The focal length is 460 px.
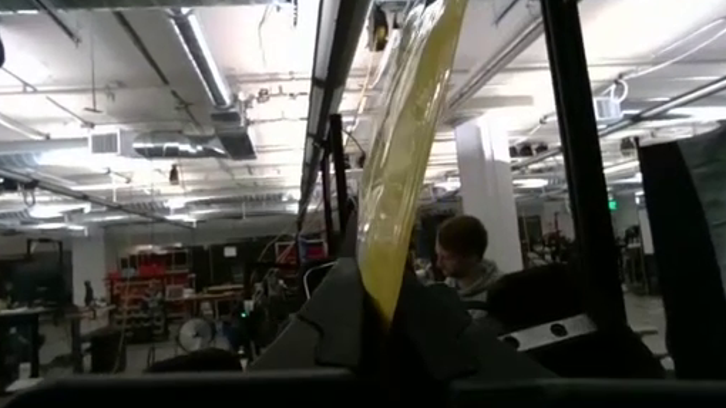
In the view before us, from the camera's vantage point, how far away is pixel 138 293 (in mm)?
5578

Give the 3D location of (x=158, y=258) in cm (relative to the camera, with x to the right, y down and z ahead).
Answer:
(-258.9, 68.5, 568.8)

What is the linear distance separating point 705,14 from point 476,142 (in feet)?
7.137

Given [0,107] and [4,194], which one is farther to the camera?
[4,194]

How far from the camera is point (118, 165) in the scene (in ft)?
17.448

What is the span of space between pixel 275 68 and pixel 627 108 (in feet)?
11.733

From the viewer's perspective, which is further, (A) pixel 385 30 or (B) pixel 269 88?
(B) pixel 269 88

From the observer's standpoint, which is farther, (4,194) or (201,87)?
(4,194)

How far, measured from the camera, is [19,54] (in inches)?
135.04

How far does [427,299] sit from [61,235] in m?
6.773

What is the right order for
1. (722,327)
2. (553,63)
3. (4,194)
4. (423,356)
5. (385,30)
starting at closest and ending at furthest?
(423,356), (553,63), (722,327), (385,30), (4,194)

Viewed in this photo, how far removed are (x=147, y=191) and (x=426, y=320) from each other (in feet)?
20.557

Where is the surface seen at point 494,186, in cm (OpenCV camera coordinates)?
(138.0, -17.9, 493.9)

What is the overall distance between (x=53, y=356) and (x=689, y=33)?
7.094 metres

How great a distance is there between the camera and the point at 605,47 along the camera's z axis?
3814 mm

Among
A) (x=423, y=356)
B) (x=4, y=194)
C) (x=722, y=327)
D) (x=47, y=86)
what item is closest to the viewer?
(x=423, y=356)

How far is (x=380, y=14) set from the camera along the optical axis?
10.892ft

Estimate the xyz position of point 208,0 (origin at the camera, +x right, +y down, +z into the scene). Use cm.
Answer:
(-78.6, -103.5, 229.6)

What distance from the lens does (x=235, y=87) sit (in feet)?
13.922

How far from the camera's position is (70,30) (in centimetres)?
246.9

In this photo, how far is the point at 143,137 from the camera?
4.937m

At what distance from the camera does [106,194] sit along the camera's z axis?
5.601 metres

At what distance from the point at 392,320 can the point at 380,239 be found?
0.63 inches
